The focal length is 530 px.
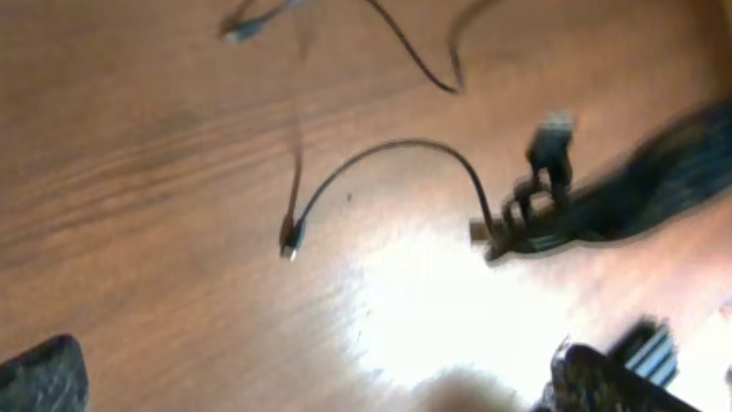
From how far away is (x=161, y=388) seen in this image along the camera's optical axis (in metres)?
0.326

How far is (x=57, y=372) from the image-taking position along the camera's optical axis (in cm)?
8.3

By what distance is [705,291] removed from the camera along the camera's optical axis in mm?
672

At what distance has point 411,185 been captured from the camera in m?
0.436

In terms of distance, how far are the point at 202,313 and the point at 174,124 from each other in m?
0.125

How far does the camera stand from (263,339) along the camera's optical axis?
1.192 feet

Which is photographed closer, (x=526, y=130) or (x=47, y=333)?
(x=47, y=333)

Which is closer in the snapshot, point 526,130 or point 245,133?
point 245,133

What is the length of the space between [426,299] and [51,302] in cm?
27.3

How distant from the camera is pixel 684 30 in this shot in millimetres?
677

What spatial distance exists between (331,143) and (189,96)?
11.0 cm

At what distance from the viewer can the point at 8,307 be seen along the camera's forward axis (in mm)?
283

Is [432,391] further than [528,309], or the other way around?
[528,309]

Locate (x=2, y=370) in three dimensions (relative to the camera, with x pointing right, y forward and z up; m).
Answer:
(-0.053, 0.074, -0.024)

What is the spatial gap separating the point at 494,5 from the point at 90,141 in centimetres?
37.6

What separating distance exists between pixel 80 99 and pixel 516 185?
373mm

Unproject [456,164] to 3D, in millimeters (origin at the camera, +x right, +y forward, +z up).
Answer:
(78, 463, 36)

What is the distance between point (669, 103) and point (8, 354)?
0.702 metres

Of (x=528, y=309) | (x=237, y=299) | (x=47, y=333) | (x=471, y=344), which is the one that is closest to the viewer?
(x=47, y=333)

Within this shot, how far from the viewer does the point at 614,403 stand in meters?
0.084

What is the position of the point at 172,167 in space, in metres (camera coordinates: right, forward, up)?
(-0.125, 0.334, 0.025)

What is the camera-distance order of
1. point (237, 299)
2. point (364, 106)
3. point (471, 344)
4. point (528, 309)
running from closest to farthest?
point (237, 299) → point (364, 106) → point (471, 344) → point (528, 309)

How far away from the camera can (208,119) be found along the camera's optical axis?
347 mm
